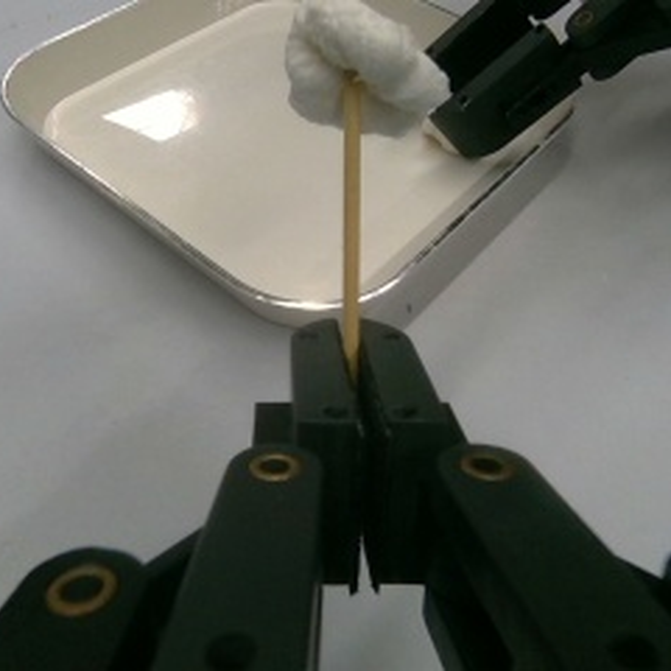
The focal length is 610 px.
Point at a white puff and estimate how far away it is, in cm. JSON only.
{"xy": [345, 37], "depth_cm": 9.2}
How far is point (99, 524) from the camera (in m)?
0.131
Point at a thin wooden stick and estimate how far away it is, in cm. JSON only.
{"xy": [350, 328], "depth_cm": 9.8}
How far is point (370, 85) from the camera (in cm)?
10.0
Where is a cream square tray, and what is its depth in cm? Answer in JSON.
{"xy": [149, 93], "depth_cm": 21.8}
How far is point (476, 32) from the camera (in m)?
0.188
